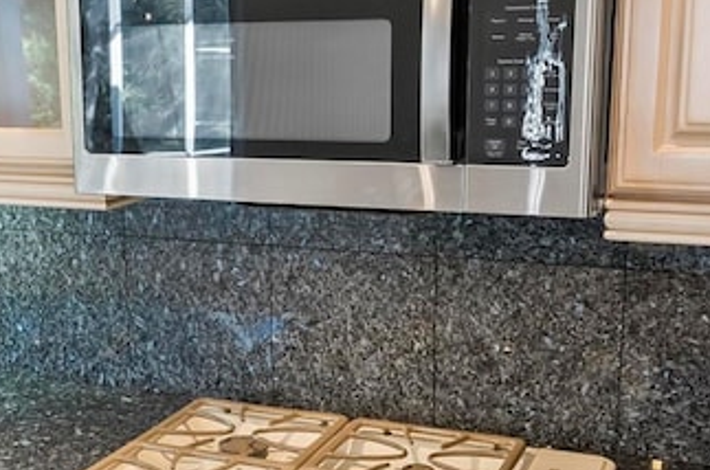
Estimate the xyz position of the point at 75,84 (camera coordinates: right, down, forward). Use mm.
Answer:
(-393, -212, 1481)

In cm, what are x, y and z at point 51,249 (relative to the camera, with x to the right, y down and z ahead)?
(-56, 3, 192)

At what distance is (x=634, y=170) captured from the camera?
127 cm

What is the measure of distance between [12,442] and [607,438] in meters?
0.92

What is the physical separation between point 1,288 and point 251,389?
0.54m

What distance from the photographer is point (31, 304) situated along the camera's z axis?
1954 millimetres

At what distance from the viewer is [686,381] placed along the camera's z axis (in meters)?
1.57

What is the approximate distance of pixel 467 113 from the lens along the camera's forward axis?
4.23 feet

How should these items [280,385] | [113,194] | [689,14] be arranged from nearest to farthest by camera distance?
1. [689,14]
2. [113,194]
3. [280,385]

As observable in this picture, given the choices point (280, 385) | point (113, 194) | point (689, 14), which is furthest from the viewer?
point (280, 385)

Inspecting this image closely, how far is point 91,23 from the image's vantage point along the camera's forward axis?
1451 millimetres

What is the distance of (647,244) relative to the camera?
5.11ft

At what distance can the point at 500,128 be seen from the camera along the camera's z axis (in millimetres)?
1276

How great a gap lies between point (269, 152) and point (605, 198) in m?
0.42

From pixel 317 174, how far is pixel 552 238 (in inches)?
16.5

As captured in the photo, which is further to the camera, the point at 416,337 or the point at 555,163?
the point at 416,337

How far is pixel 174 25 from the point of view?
4.64ft

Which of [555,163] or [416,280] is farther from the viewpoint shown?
[416,280]

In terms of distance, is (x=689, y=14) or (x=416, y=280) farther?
(x=416, y=280)

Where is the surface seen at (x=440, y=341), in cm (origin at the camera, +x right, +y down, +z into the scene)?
(13, 17, 169)

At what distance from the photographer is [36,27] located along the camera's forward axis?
1.56 m

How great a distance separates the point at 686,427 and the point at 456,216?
453mm

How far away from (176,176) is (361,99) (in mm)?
286
